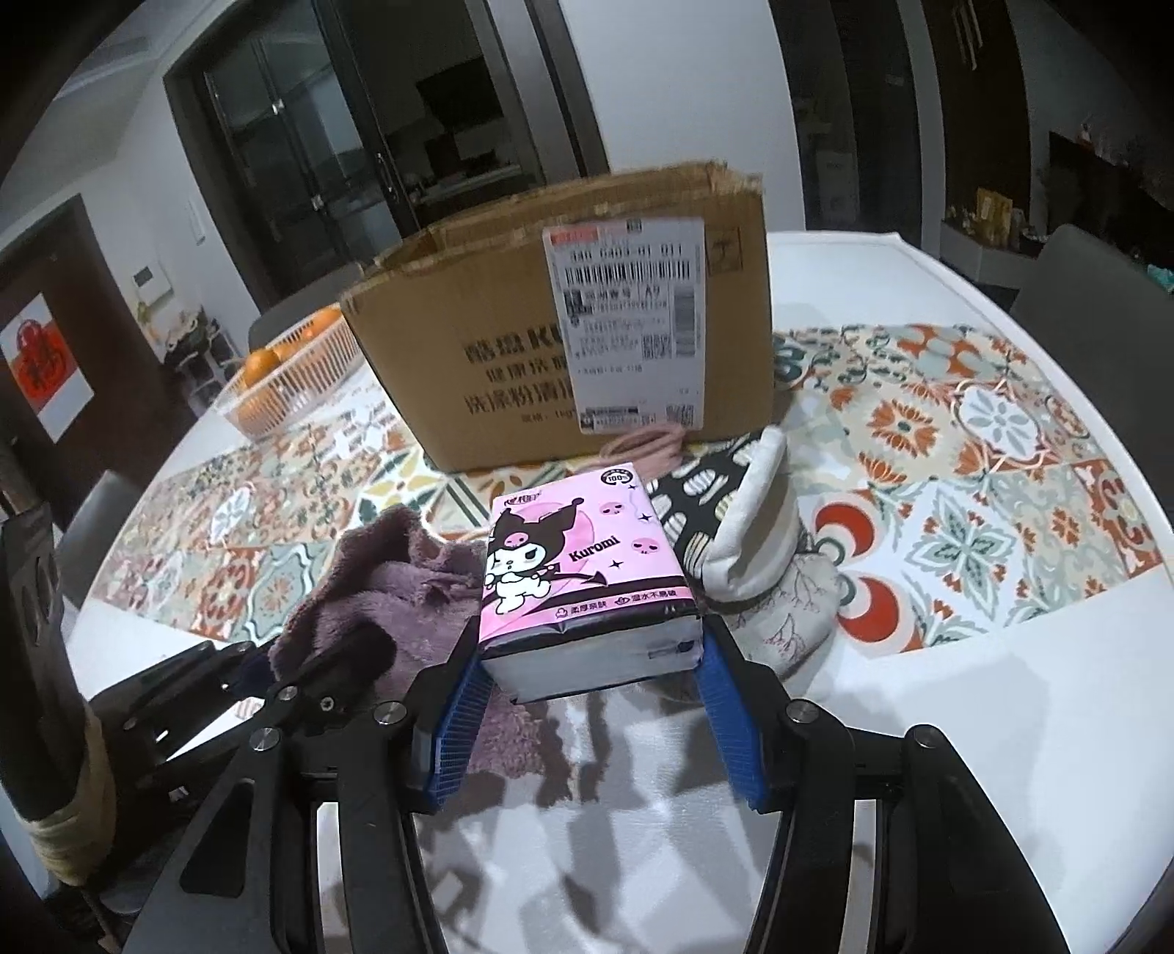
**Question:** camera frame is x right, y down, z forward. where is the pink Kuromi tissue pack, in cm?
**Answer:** [-0.1, 2.1, 9.9]

